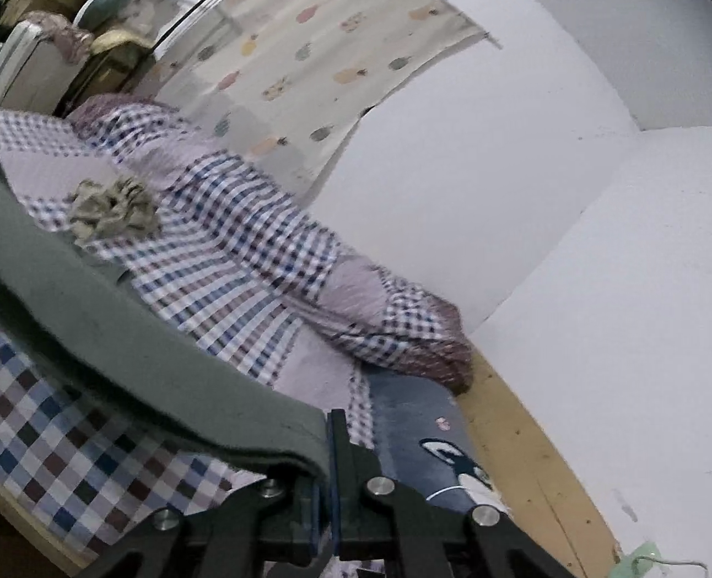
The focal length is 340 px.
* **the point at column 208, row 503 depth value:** 0.34 meters.
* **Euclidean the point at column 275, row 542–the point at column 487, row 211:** 1.72 meters.
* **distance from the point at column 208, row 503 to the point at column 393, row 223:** 1.42 meters.
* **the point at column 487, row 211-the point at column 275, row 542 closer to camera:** The point at column 275, row 542.
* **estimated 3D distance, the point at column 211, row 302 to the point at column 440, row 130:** 1.32 meters.
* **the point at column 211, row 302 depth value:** 0.78 meters.
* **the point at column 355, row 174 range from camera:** 1.53 meters.
